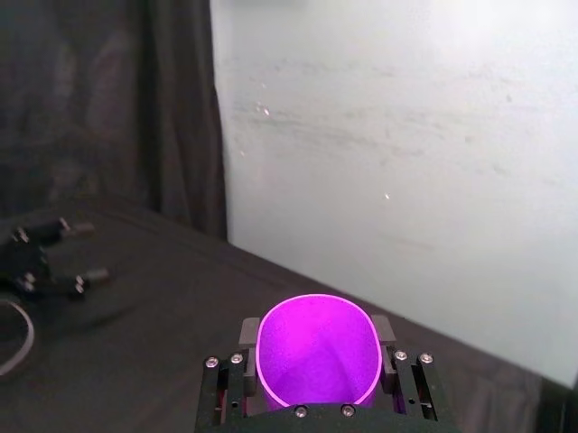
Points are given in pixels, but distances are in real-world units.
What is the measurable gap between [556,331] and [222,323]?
584mm

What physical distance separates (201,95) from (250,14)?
21.0 centimetres

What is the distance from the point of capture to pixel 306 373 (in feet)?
0.640

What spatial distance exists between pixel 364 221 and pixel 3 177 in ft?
2.394

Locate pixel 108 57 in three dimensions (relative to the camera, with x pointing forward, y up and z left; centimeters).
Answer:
(74.7, 35.0, 38.9)

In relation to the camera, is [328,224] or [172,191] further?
[172,191]

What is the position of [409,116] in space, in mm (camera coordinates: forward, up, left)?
(652, 194, -216)

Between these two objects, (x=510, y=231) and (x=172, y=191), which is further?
(x=172, y=191)

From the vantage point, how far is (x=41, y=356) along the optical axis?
385 millimetres

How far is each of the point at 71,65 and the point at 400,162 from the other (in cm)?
69.4

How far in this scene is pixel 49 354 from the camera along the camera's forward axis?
38.9cm

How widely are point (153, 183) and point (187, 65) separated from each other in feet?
0.970

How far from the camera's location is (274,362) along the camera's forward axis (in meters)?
0.184

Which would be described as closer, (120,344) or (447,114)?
(120,344)

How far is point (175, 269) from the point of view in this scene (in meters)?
0.550

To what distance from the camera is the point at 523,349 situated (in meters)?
0.663

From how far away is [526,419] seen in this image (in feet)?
1.077

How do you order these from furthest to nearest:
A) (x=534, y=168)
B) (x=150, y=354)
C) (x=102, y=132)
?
1. (x=102, y=132)
2. (x=534, y=168)
3. (x=150, y=354)

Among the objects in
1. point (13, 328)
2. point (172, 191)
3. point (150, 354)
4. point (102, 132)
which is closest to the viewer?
point (150, 354)

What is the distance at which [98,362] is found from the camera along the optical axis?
380 mm

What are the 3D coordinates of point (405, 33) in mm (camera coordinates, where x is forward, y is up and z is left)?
(611, 327, -196)

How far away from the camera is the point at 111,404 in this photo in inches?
13.15

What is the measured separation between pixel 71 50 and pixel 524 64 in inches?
32.44
